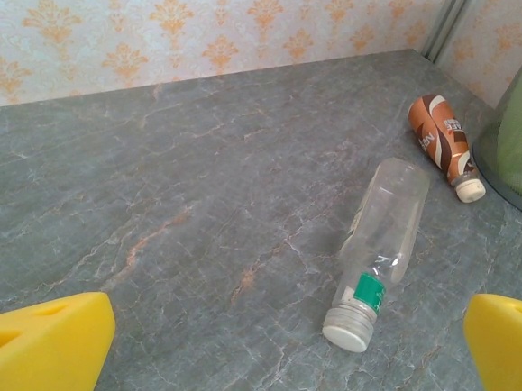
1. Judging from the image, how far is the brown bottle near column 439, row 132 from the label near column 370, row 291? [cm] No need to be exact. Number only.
28
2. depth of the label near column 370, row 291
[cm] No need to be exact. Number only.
31
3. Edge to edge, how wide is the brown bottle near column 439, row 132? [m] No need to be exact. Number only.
0.05
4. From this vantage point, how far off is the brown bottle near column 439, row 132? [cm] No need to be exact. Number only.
49
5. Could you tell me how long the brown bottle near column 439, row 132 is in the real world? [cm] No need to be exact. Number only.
16
